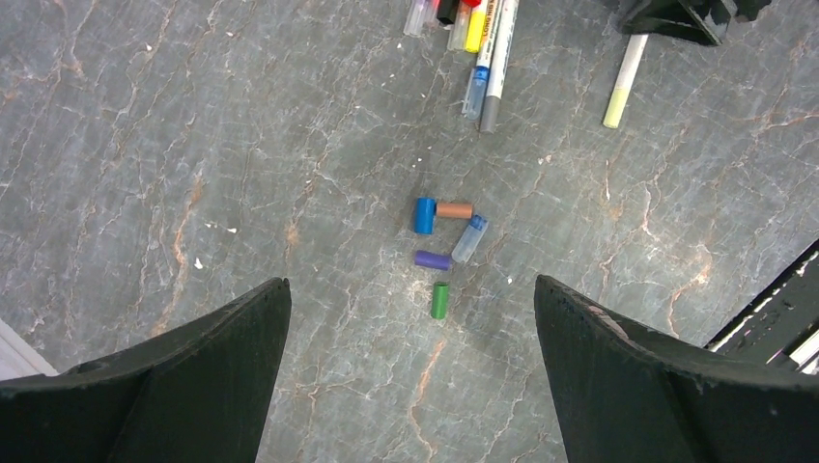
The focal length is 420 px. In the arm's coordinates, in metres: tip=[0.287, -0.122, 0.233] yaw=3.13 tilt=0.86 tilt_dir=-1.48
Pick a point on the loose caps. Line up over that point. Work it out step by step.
Loose caps: at (434, 260)
Spot straight below the gripper: (443, 246)
Gap right in the image: about -0.008 m
Gap up in the image: about -0.012 m
Image right, in the arm's axes = (cos(yaw), sin(yaw)) = (cos(3.13), sin(3.13)) = (-1.000, 0.012)
Image up, in the arm's axes = (-sin(yaw), cos(yaw)) = (-0.012, -1.000)
Move = gap right * image right + gap up * image up = -0.008 * (-1.000, 0.012) + (-0.012) * (-0.012, -1.000) = (0.008, 0.012) m
Target = tip + move = (0.287, -0.122) + (0.008, 0.012) = (0.295, -0.110) m
Length of the move = sqrt(0.008^2 + 0.012^2) = 0.014 m
Already lined up (within 0.02 m)? 0.014 < 0.02, so yes
